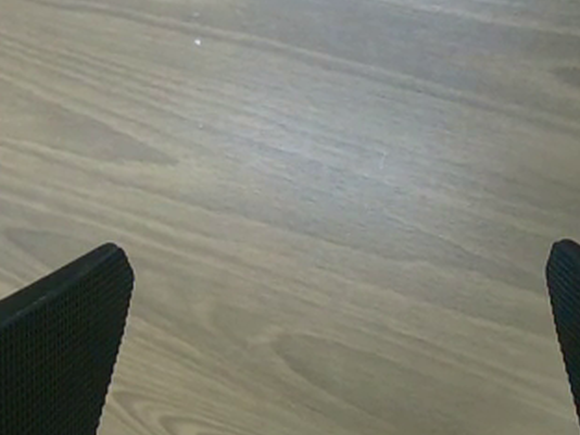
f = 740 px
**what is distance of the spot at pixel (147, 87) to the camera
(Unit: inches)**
It's 12.2 inches away.

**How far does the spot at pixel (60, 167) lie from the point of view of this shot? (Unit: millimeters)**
It's 350 millimeters away.

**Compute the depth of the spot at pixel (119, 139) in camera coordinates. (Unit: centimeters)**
Roughly 32.6 centimeters from the viewpoint.

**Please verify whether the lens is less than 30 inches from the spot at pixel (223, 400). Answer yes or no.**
Yes

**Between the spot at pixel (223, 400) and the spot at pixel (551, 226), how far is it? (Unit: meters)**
approx 0.175 meters

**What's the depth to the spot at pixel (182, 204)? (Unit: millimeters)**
About 320 millimeters.

